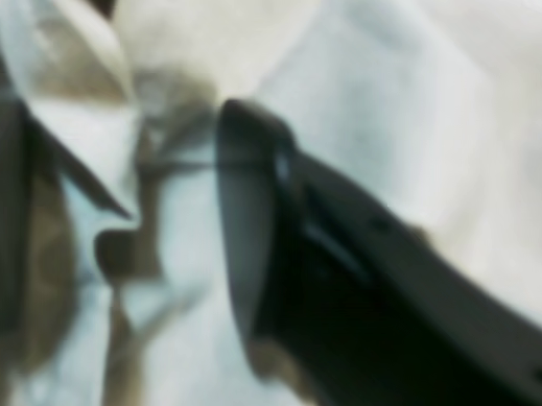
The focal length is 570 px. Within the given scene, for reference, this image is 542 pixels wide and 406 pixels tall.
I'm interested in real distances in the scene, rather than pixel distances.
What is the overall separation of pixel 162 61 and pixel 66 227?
0.037m

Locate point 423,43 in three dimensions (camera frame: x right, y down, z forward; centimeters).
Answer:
(2.9, -3.2, 12.5)

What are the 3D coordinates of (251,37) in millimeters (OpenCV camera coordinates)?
(-4, -33, 116)

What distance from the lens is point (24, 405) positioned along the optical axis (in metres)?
0.106

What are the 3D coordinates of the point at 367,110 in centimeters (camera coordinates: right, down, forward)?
(1.8, -1.9, 12.2)

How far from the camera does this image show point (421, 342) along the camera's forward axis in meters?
0.069

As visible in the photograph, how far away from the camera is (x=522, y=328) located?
0.070m

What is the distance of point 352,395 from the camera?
8.2cm

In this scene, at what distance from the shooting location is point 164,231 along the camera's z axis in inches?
4.38

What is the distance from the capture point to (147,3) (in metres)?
0.107

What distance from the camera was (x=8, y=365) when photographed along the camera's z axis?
0.104 meters

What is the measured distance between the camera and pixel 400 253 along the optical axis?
8.0 cm

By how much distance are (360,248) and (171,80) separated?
0.051 metres

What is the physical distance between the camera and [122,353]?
11.1 centimetres

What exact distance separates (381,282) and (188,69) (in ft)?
0.188
